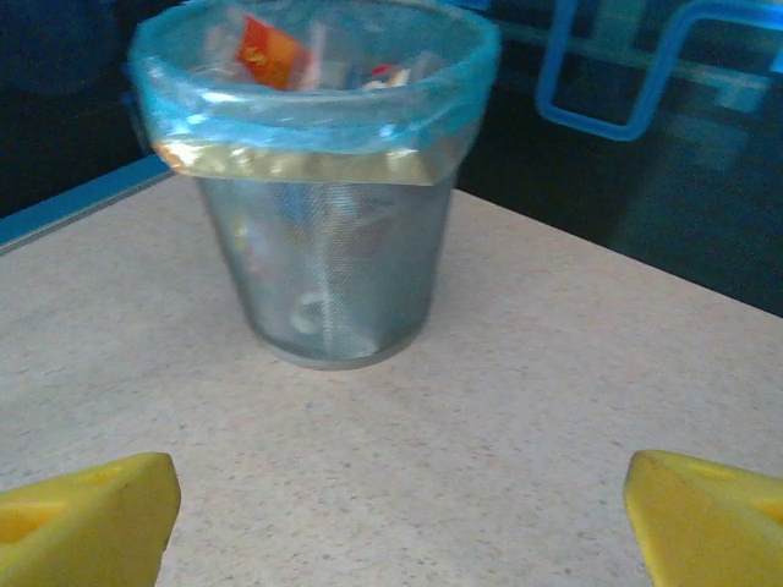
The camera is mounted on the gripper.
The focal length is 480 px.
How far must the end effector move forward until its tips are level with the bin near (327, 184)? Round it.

It's 9 in.

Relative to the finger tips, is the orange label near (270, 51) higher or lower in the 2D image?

The orange label near (270, 51) is higher in the 2D image.

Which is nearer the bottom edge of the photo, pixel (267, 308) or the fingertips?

The fingertips are nearer the bottom of the photo than pixel (267, 308).

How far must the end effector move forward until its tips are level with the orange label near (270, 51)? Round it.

It's 15 in.

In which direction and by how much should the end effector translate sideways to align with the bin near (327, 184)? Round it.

My estimate is 2 in to the left.

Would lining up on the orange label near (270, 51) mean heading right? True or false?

false

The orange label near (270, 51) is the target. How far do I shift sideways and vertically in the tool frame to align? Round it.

It's 4 in to the left and 3 in up.

